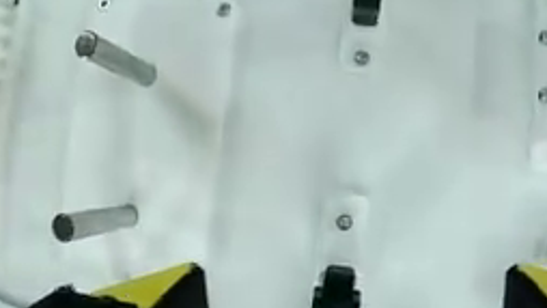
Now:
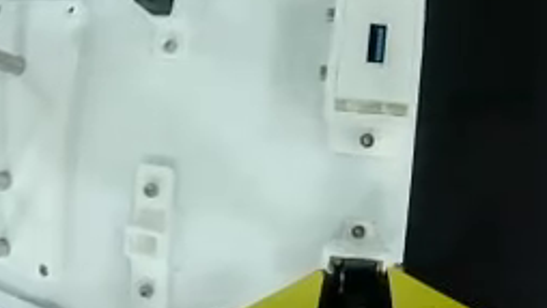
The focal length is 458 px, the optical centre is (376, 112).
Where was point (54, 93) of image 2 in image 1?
[200, 108]
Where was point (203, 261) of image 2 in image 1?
[400, 290]
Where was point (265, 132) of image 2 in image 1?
[470, 152]
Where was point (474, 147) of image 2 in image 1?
out of view
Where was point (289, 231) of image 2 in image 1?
[493, 251]
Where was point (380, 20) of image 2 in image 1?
out of view
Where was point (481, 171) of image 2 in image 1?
out of view
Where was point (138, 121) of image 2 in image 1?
[320, 142]
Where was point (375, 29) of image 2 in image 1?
out of view
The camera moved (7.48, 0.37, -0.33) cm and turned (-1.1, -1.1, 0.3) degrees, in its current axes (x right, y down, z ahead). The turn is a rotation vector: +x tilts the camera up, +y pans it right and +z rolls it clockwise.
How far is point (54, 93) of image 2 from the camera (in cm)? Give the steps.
In image 1: (200, 108)
Lens distortion: too large to triangulate
Depth by eye ≈ 15.4 cm
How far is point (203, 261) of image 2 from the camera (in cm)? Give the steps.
In image 1: (400, 290)
Lens distortion: too large to triangulate
Depth by eye ≈ 15.3 cm
